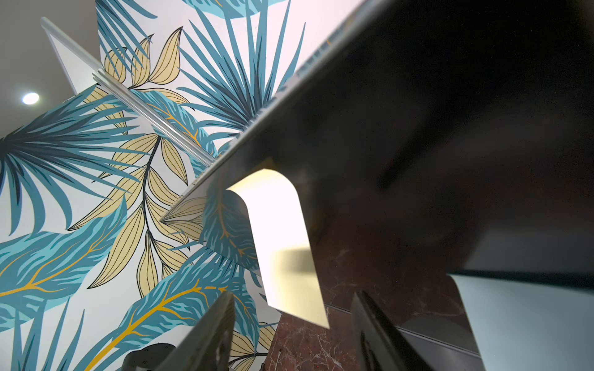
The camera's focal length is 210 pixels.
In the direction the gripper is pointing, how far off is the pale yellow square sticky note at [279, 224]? I'd say 25 millimetres.
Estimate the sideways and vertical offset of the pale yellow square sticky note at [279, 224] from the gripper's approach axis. Go 7 millimetres left and 21 millimetres up.
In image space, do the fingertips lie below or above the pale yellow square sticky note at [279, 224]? In the image, the fingertips are below the pale yellow square sticky note at [279, 224].
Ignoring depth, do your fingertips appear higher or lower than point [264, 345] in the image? In the image, the fingertips appear higher than point [264, 345].
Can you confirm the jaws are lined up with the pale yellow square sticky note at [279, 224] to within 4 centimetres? Yes
